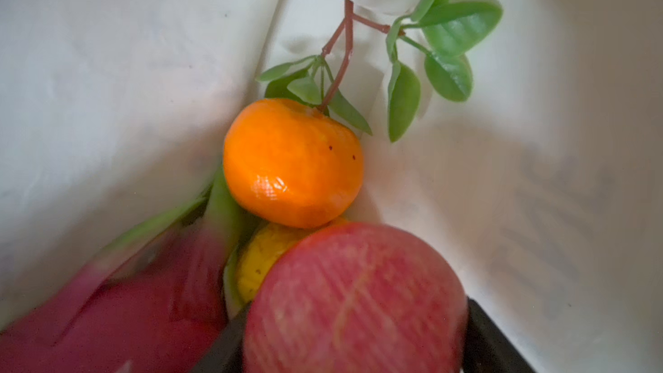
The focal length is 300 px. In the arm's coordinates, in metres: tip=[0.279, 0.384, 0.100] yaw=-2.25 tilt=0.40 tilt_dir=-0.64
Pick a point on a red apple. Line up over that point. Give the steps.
Red apple: at (350, 341)
Spot straight below the gripper: (357, 317)
Gap right in the image ≈ -0.001 m
Gap up in the image ≈ 0.011 m (measured in the arm's xy plane; from this camera angle, the point appears below the landing spot)
Image right, in the arm's axes = (cos(yaw), sin(yaw)) = (cos(-2.25), sin(-2.25)) = (-0.628, -0.778)
Image up, in the arm's axes = (-sin(yaw), cos(yaw)) = (0.778, -0.628)
Move = gap right * image right + gap up * image up = -0.001 * (-0.628, -0.778) + 0.011 * (0.778, -0.628) = (0.009, -0.006) m
New position = tip + move = (0.279, 0.384) + (0.009, -0.006) = (0.288, 0.378) m
Distance to move = sqrt(0.009^2 + (-0.006)^2) = 0.011 m
Lined up before moving (within 0.02 m)? 0.011 < 0.02, so yes
